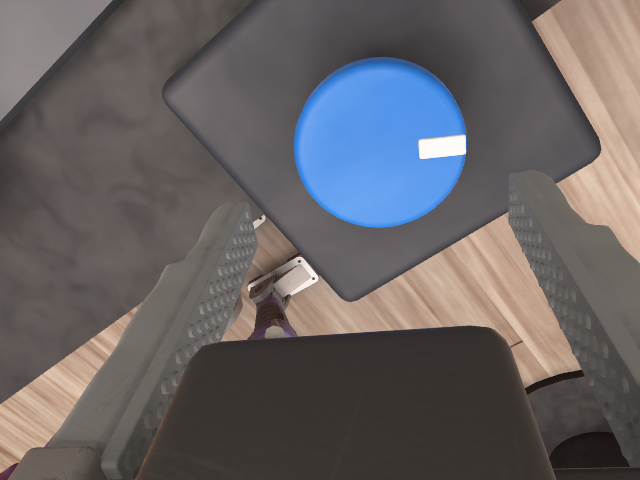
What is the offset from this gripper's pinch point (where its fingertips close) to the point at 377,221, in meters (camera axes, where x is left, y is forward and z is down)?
(-0.006, 0.050, 0.002)

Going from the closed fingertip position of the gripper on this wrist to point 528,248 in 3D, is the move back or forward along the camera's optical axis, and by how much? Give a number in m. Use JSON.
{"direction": "back", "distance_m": 0.028}

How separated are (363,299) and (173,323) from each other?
4.062 ft

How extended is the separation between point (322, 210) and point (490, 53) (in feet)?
0.34

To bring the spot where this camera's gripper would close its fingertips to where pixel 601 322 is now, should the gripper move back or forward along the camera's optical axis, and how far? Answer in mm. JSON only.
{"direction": "back", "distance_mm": 73}

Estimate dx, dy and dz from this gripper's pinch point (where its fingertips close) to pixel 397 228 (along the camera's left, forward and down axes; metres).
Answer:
(-0.021, 0.094, 0.003)

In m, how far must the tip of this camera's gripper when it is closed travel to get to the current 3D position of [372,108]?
0.05

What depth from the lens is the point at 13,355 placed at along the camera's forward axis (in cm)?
37.1

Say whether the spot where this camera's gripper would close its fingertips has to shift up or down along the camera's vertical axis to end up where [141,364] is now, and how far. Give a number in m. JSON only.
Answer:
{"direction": "down", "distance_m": 0.034}

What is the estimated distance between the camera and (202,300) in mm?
124

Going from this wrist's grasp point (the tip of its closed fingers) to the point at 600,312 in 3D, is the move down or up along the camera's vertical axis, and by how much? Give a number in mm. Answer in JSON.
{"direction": "down", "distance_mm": 23}

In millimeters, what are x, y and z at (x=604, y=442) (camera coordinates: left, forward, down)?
(-751, 1380, 535)

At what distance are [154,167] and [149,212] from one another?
0.03m

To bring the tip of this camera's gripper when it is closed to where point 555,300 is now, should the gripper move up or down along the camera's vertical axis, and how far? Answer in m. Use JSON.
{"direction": "down", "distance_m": 0.023}

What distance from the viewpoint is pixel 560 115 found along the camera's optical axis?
227 mm

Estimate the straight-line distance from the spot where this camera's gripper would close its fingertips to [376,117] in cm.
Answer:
4.7

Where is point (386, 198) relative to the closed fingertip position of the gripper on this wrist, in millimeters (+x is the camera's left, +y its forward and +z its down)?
(-9, 45, -8)

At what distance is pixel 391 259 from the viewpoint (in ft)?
0.89

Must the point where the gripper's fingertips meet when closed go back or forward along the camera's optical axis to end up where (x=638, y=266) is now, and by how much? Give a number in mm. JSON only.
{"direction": "back", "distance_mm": 62}

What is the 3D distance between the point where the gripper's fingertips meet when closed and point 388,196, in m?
0.05
